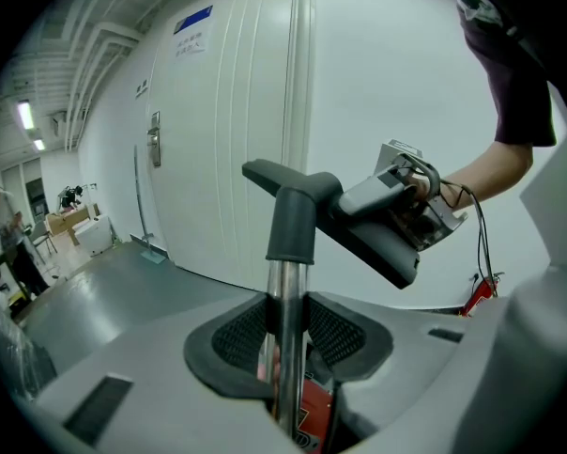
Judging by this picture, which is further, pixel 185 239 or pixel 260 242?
pixel 185 239

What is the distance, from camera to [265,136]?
1.696 ft

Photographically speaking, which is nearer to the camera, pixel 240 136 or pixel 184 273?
pixel 240 136

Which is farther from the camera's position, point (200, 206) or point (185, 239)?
point (185, 239)

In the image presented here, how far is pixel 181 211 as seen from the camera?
76.5 centimetres

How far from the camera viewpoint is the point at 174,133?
1.902 feet

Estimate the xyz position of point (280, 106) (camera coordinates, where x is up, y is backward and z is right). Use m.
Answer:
(0.470, -0.457, -0.016)

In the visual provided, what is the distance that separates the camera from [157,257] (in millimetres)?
1085

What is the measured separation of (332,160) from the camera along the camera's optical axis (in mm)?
498

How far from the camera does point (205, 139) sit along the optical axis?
1.860ft

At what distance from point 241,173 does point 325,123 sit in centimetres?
40.0

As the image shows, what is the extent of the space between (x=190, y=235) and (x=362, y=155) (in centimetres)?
102.6

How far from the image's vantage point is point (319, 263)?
2.263 feet

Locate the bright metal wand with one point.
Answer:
(286, 289)

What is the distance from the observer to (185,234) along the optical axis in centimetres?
83.4

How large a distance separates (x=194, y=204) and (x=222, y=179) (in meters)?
0.25

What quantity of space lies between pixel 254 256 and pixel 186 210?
0.49 m

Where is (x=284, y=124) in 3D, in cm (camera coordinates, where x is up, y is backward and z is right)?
(39.8, -48.2, 0.3)
